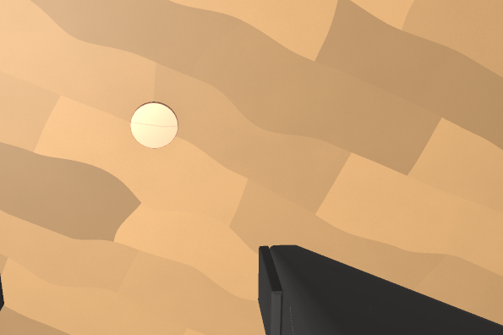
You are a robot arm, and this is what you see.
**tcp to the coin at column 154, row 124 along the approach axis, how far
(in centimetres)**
10.1

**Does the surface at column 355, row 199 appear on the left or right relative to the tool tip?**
right

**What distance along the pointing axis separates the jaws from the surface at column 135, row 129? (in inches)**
4.0

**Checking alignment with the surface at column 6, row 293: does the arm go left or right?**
left

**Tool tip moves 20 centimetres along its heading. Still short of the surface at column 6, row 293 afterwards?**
no

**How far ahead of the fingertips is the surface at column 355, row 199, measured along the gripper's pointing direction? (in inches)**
4.1

